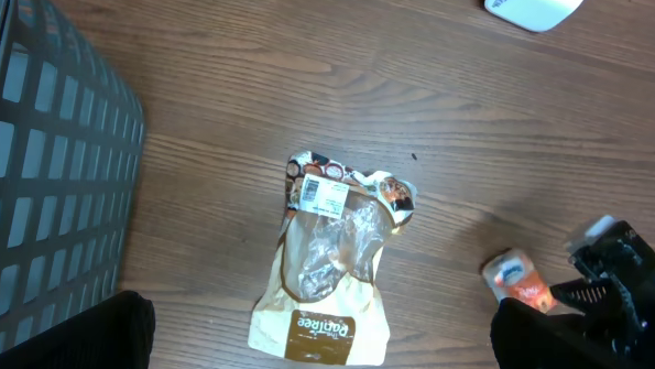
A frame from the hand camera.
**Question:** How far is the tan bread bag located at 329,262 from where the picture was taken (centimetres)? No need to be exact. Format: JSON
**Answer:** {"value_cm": 37}

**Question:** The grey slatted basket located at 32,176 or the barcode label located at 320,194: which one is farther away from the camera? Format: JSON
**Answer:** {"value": "barcode label"}

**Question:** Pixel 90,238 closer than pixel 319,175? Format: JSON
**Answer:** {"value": true}

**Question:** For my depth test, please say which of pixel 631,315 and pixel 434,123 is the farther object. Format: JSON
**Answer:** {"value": "pixel 434,123"}

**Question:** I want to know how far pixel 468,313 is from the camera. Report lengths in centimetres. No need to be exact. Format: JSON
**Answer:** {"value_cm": 43}

